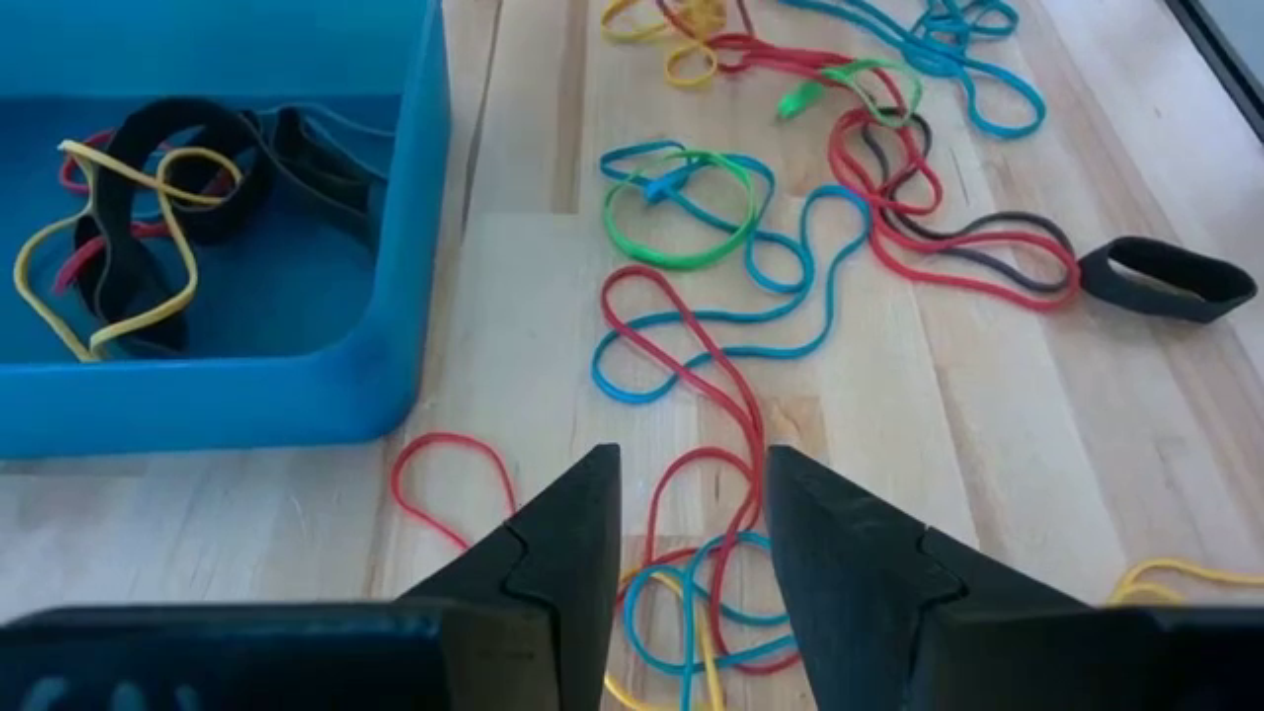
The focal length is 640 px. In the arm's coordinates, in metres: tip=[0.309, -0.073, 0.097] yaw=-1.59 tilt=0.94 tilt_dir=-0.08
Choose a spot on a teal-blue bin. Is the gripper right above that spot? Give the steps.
Teal-blue bin: at (297, 374)
Going straight down, the gripper lands at: (647, 601)
Error right in the picture ≈ -0.088 m
Error up in the picture ≈ 0.034 m
Picture right, in the arm's axes = (cos(yaw), sin(yaw)) = (cos(-1.59), sin(-1.59)) = (-0.019, -1.000)
Picture up, in the arm's axes = (-sin(yaw), cos(yaw)) = (1.000, -0.019)
Move = error right × picture right + error up × picture up = -0.088 × (-0.019, -1.000) + 0.034 × (1.000, -0.019) = (0.036, 0.087) m
Target = tip + move = (0.309, -0.073) + (0.036, 0.087) = (0.345, 0.014) m
Distance to move = √(0.036² + 0.087²) = 0.094 m
Lined up (within 0.02 m)? 0.094 ≥ 0.02, so no
